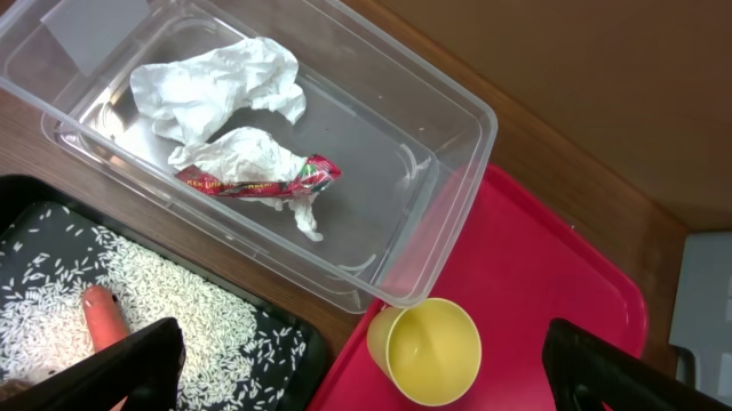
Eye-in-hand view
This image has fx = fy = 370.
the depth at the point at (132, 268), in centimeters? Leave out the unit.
29.5
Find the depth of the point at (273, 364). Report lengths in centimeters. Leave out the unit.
31.3
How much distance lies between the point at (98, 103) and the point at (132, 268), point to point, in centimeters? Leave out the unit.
14.4
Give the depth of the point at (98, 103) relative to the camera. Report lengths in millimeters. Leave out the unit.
312
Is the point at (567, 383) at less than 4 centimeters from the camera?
no
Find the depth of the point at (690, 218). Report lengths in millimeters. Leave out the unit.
497
